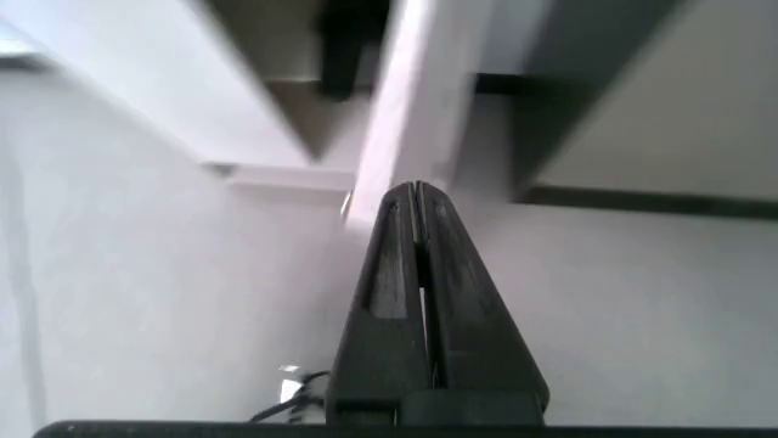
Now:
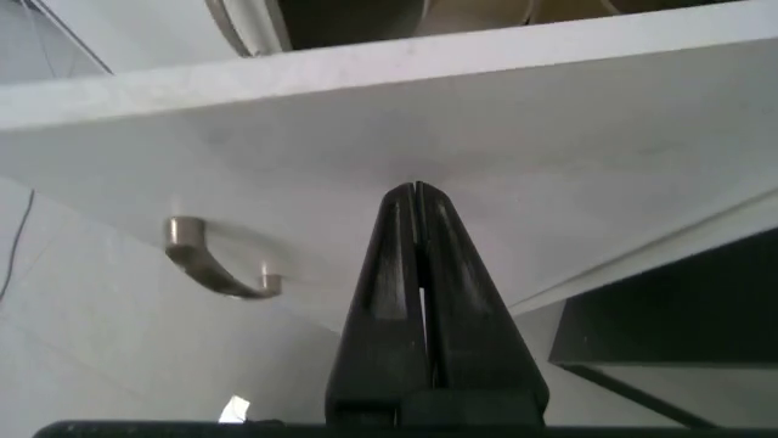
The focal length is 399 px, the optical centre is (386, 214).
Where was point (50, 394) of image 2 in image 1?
[107, 379]
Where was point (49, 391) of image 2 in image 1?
[105, 377]
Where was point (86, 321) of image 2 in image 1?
[112, 312]
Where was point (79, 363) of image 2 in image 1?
[120, 346]
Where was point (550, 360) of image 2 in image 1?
[511, 206]
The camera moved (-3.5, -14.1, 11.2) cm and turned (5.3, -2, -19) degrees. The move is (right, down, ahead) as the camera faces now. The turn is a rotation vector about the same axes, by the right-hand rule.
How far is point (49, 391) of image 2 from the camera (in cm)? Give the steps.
Same point in image 1: (105, 377)
Lens distortion: small
Without the rotation = (105, 377) rotated by (-5.3, 2, 19) degrees = (73, 315)
Parallax in y = 315 - 391 = -76 px
Pixels from centre = 315 - 214 = 101 px
Depth = (focal length * move down - pixels from centre * move ahead) / parallax = (399 * (-14.1) - 101 * 11.2) / (-76) = (-5625.9 - 1131.2) / (-76) = -6757.1 / (-76) = 88.9 cm
